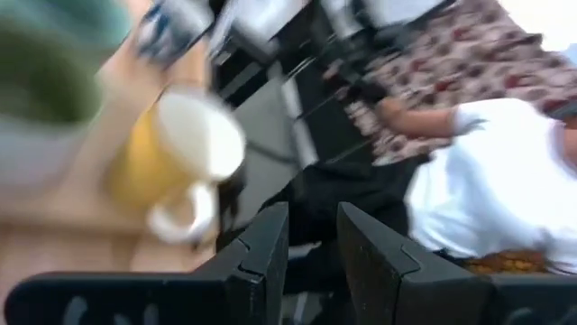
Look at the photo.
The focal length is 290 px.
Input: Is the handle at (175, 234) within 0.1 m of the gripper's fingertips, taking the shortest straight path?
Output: No.
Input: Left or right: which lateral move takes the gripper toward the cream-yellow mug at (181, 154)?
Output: Left.
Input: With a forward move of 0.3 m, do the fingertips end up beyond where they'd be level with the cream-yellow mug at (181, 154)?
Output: Yes.
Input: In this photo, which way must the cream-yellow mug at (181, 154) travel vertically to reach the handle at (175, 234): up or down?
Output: Down.
